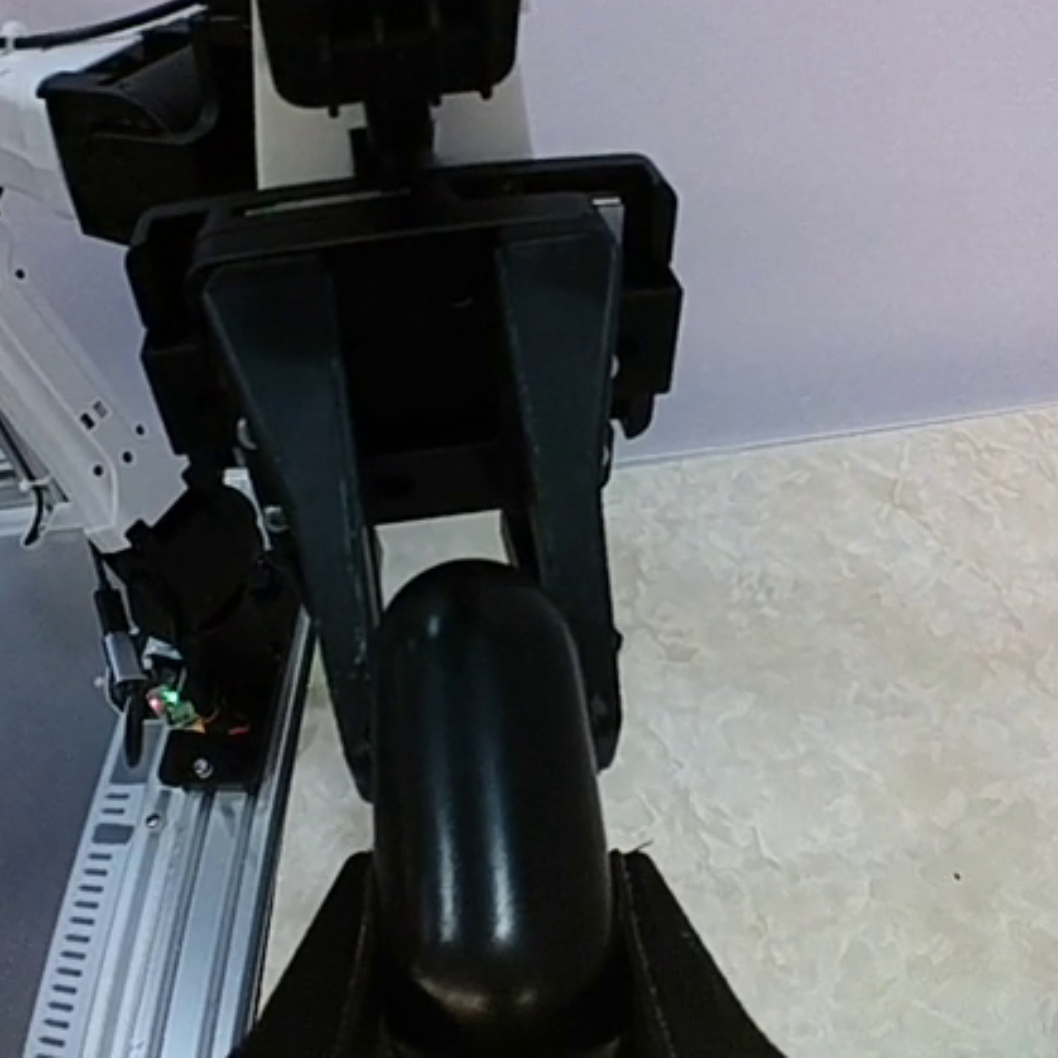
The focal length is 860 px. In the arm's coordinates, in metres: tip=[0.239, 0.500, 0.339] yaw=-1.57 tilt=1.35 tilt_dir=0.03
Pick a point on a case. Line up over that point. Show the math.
Case: at (483, 806)
Spot straight below the gripper: (501, 892)
Offset right in the picture ≈ 0.003 m
Offset up in the picture ≈ -0.002 m
Picture right, in the arm's axes = (cos(yaw), sin(yaw)) = (cos(-1.57), sin(-1.57)) = (0.001, -1.000)
Picture up, in the arm's axes = (-sin(yaw), cos(yaw)) = (1.000, 0.001)
Move = offset right * picture right + offset up * picture up = 0.003 * (0.001, -1.000) + (-0.002) * (1.000, 0.001) = (-0.002, -0.003) m
Target = tip + move = (0.239, 0.500) + (-0.002, -0.003) = (0.237, 0.497) m
Distance to move = sqrt((-0.002)^2 + (-0.003)^2) = 0.004 m
Already lined up (within 0.02 m)? 0.004 < 0.02, so yes
